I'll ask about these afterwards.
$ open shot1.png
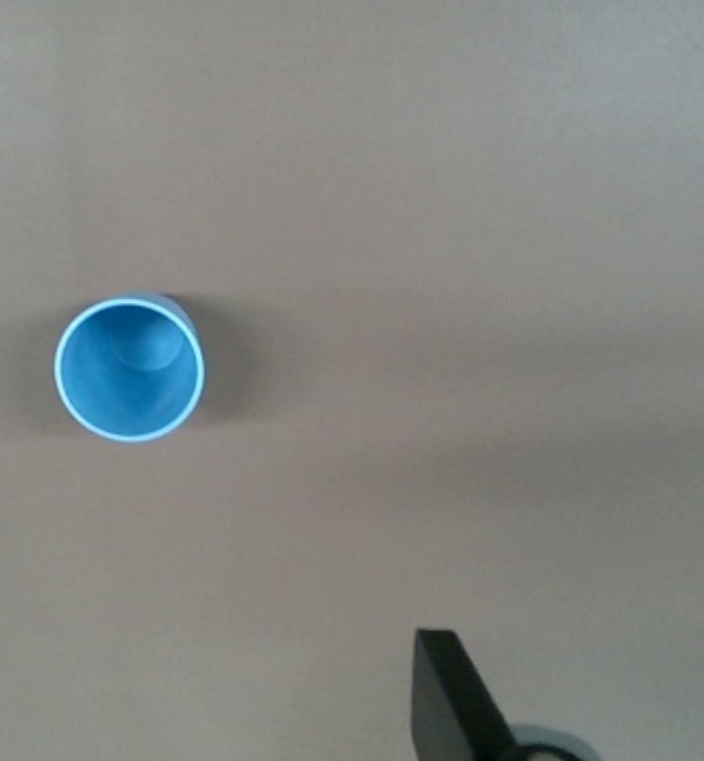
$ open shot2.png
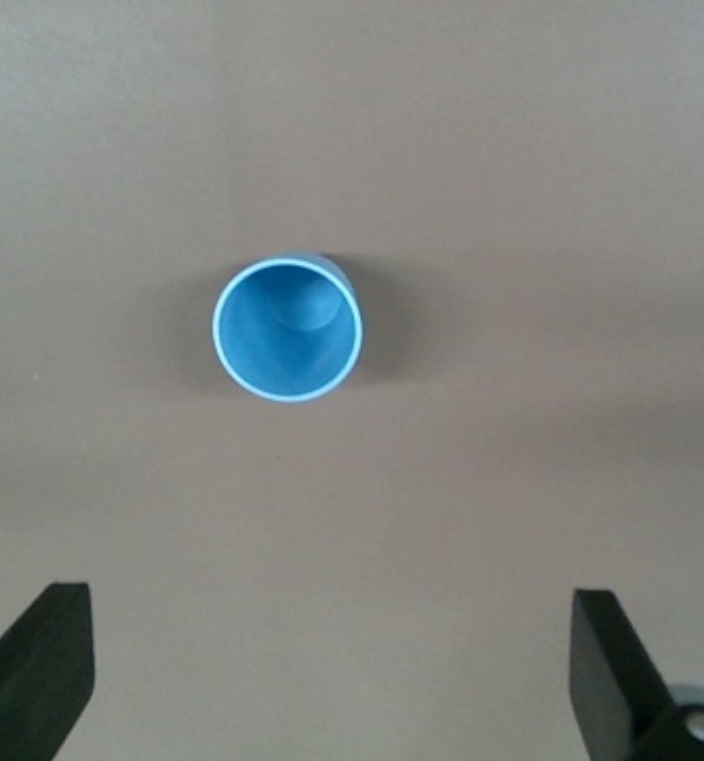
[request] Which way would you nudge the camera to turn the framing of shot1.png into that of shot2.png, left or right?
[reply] left
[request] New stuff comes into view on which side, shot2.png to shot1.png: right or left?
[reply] right
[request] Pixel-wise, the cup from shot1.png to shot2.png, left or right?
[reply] right
